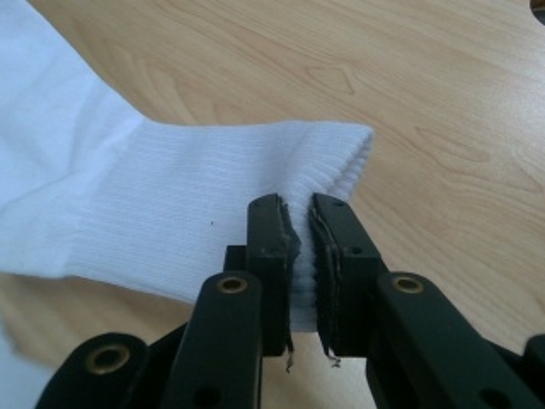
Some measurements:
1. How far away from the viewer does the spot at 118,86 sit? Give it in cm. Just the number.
20.7
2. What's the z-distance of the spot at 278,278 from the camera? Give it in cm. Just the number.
7.5
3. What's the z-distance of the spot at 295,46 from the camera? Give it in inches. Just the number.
8.5
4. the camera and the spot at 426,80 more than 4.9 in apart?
yes
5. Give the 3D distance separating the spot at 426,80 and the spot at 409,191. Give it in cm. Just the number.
7.1
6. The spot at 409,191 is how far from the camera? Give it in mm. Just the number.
171
